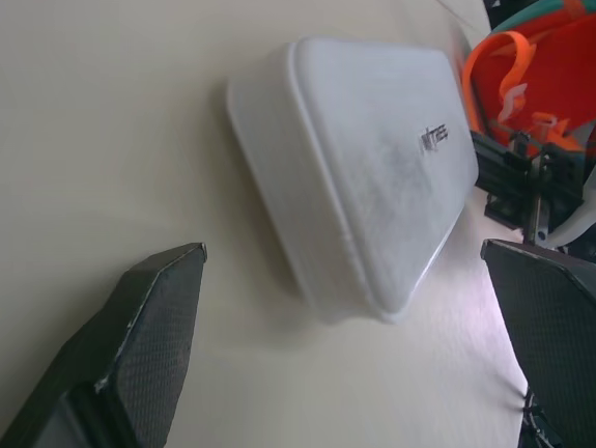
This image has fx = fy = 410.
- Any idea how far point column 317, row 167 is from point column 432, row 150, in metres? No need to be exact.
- 0.07 m
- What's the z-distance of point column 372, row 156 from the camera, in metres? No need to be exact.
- 0.11 m
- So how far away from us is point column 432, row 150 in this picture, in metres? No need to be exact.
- 0.16 m
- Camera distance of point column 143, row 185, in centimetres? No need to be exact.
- 10 cm
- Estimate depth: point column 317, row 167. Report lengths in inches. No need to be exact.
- 4 in
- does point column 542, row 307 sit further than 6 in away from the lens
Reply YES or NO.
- NO
